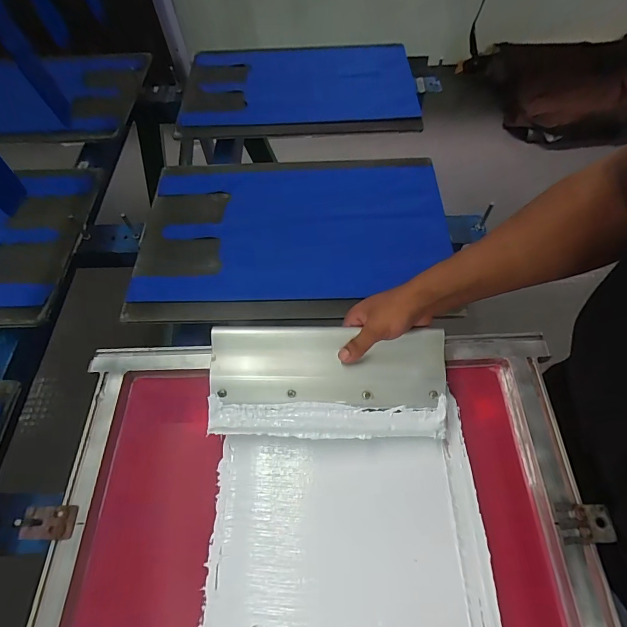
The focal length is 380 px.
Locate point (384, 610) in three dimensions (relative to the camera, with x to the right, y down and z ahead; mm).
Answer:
(81, 337, 429)

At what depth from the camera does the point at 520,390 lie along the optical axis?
50.5cm

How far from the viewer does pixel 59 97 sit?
24.73 inches

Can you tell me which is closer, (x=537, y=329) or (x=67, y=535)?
(x=67, y=535)

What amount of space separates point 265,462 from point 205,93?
0.899 metres

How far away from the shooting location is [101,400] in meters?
0.555

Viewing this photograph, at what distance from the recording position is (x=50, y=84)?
0.612 meters

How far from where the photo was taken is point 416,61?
7.317 ft

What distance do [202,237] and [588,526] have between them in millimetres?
714

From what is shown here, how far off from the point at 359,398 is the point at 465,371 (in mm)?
176

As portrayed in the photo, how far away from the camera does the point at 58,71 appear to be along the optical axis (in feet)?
2.844

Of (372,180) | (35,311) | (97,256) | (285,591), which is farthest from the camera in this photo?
(372,180)

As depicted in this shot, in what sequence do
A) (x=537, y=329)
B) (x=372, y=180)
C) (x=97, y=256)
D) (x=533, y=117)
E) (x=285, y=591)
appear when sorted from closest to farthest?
(x=285, y=591)
(x=537, y=329)
(x=97, y=256)
(x=372, y=180)
(x=533, y=117)

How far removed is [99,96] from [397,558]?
116.5cm

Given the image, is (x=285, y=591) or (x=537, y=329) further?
(x=537, y=329)

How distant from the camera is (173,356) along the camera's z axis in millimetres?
574

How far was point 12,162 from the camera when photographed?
826mm

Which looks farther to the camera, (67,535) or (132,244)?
(132,244)

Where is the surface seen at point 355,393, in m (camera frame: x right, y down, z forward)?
(0.053, 0.102, 0.484)

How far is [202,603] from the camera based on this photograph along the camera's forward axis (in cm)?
44.5

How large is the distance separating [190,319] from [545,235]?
1.731ft

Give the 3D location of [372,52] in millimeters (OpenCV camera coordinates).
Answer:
(154, -682, 987)

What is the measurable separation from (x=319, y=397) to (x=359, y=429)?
2.54 inches
